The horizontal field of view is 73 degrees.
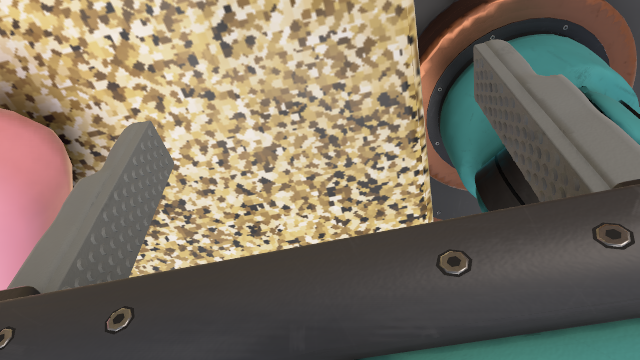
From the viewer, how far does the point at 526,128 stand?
106 mm

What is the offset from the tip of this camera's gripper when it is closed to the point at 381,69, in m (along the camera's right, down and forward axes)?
(0.034, -0.030, 0.065)

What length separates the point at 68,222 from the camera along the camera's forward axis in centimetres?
11.2

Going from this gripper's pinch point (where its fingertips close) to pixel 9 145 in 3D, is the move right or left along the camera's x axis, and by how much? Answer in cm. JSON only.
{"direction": "left", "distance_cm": 13.3}

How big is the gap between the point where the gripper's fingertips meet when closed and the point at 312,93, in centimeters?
7.5

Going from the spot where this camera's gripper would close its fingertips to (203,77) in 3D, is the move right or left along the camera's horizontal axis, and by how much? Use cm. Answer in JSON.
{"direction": "left", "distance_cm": 5.5}

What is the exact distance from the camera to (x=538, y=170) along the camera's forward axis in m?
0.104

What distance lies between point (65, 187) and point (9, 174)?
33 mm

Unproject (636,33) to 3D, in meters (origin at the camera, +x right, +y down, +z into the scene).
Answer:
(0.362, -0.168, 0.493)

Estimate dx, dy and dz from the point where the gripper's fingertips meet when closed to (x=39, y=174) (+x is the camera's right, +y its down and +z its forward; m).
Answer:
(-0.124, 0.022, 0.045)

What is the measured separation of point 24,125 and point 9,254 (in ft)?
0.197

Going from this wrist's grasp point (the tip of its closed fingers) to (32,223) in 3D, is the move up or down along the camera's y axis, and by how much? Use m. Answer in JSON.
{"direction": "down", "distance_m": 0.044}

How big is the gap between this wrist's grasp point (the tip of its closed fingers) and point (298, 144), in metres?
0.092

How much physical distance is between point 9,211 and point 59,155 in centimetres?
3.9

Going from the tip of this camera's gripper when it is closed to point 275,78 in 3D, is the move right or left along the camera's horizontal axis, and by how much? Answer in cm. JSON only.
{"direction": "left", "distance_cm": 1.9}

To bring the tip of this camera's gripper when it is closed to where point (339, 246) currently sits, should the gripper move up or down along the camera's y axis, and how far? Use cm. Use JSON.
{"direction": "down", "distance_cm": 3.5}

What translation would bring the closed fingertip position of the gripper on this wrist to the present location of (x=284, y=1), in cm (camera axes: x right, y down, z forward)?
(-1.3, -5.5, 4.3)

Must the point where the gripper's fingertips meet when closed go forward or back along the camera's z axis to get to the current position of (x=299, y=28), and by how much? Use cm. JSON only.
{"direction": "forward", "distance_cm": 5.1}

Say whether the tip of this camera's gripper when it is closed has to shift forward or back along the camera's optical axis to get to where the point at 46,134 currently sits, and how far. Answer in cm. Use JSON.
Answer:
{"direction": "forward", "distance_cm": 6.0}

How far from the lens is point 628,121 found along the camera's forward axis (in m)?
0.310
